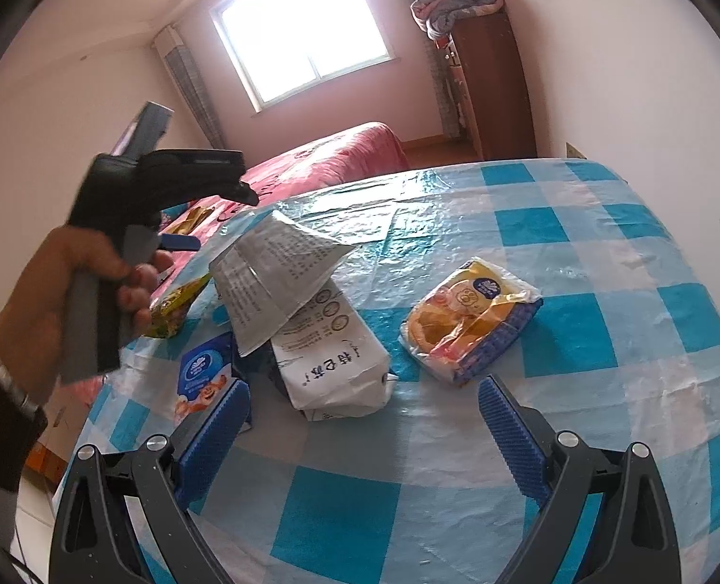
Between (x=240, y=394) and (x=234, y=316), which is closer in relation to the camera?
(x=240, y=394)

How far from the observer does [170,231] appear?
3.612 feet

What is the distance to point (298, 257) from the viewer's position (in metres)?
0.183

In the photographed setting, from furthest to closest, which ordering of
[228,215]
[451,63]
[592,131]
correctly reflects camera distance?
[451,63] → [228,215] → [592,131]

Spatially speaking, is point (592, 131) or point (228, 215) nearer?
point (592, 131)

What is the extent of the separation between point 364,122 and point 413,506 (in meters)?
2.732

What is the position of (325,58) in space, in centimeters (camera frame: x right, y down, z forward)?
(-32.5, -211.7, 201.8)

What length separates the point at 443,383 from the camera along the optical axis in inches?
5.60

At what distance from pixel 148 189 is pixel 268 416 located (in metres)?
0.164

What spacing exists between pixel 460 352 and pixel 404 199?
0.216 metres

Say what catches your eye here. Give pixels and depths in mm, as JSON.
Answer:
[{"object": "blue-and-white checked cover", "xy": [578, 270], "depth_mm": 160}, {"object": "yellow-green wrapper", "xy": [174, 308], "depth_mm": 248}, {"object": "white printed bag", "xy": [335, 365], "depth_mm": 143}, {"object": "grey printed wrapper", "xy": [274, 275], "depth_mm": 184}, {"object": "blue-and-white pack", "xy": [200, 374], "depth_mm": 172}, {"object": "yellow tissue pack", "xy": [469, 317], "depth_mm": 152}]

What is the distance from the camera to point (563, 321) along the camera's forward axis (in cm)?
14.0

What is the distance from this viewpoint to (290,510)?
115mm

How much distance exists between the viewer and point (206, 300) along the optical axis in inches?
11.76

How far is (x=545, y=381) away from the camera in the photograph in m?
0.121

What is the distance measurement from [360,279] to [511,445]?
0.567 feet

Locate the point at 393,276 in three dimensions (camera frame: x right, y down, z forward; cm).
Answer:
(2.5, -1.2, 22.1)

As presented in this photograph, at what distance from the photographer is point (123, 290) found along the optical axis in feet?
0.455
